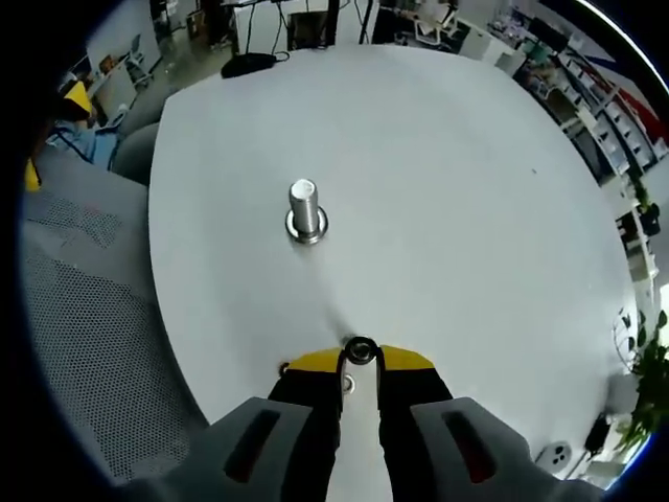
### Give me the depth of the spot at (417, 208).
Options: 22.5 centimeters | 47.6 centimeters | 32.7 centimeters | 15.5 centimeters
22.5 centimeters

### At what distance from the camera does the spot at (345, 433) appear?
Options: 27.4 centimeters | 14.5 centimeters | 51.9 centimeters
14.5 centimeters

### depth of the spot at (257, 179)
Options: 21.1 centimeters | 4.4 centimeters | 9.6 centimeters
21.1 centimeters

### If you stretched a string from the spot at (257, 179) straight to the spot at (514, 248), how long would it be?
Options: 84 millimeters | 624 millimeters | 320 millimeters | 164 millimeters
320 millimeters

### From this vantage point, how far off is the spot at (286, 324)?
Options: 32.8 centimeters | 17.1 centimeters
17.1 centimeters

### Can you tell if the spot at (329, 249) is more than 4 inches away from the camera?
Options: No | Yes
Yes

